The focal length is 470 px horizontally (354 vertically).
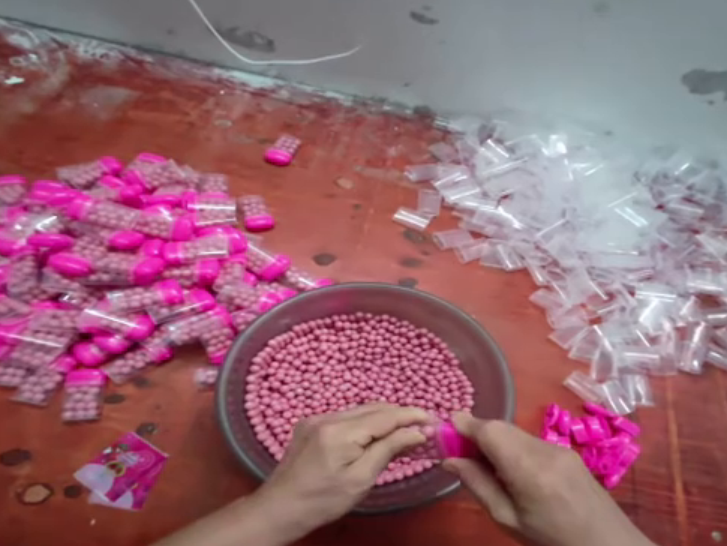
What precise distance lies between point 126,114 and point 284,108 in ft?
0.80

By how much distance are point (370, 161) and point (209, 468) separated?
612 millimetres

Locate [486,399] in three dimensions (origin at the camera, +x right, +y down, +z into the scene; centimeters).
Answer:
(13.9, 18.6, 50.1)

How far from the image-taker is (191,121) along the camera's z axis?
0.77 meters

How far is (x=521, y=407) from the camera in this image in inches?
22.68

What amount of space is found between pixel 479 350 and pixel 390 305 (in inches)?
4.95

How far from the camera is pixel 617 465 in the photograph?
20.82 inches

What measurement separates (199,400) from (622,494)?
1.731 feet

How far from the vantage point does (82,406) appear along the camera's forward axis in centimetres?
52.1

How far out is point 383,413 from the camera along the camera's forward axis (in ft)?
0.97

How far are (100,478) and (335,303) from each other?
0.34 m

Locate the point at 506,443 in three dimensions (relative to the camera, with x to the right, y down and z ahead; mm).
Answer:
(82, 129, 255)

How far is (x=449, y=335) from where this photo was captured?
21.49 inches

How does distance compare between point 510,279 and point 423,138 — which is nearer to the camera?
point 510,279

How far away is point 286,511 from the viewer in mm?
259

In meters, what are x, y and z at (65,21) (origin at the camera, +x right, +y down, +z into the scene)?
(-0.486, -0.548, 0.824)

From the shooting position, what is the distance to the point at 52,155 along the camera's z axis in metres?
0.72

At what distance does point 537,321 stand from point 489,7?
588 mm

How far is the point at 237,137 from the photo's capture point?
0.77 meters
